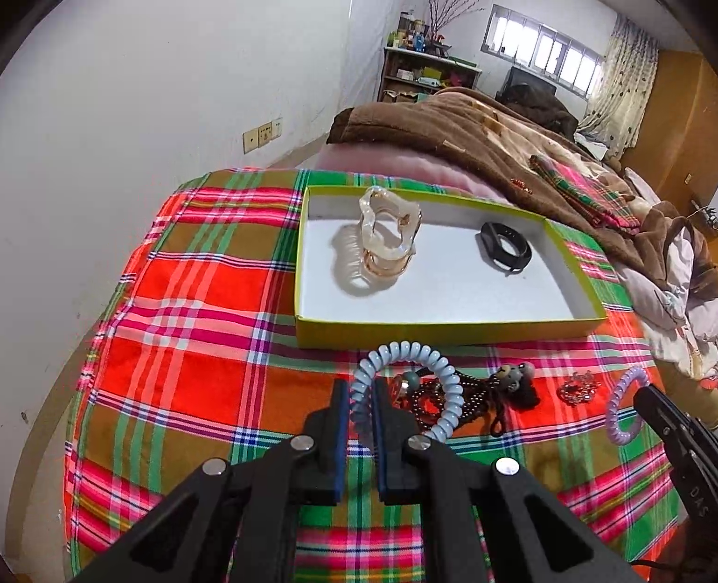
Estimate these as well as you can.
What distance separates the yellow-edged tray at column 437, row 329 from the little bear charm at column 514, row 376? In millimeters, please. Approx. 65 millimeters.
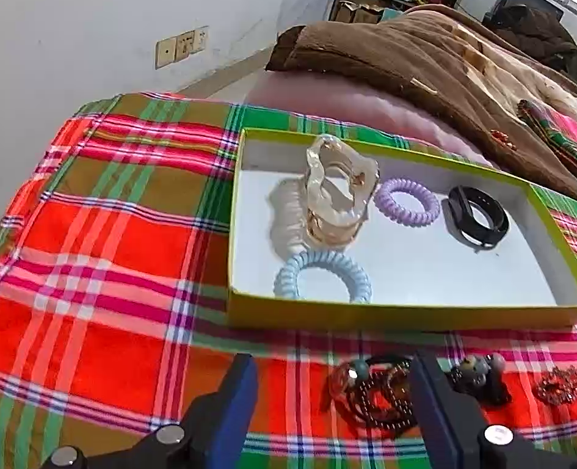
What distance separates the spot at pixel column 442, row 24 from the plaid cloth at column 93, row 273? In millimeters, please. Approx. 1126 millimeters.
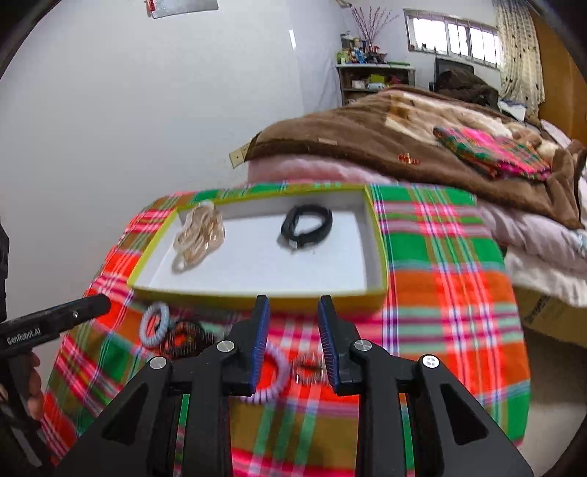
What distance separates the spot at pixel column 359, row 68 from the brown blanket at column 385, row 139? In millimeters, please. Approx. 1974 millimeters.
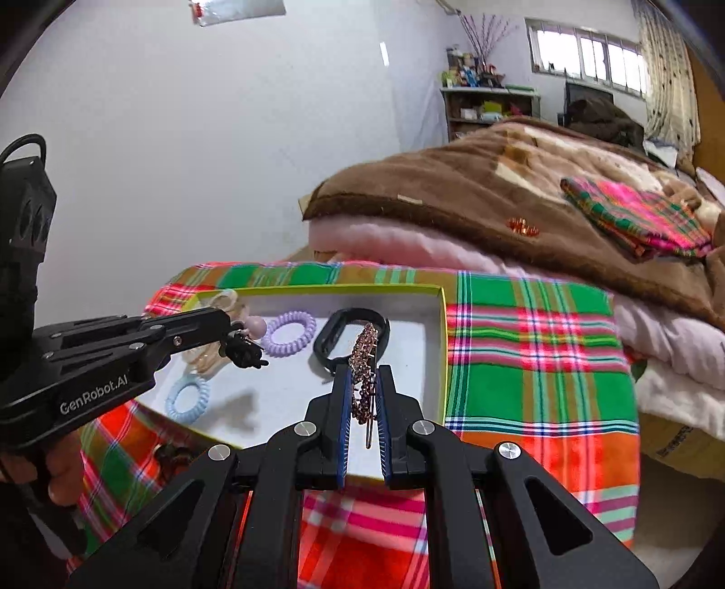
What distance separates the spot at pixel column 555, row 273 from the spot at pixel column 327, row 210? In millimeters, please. Approx. 372 millimeters.
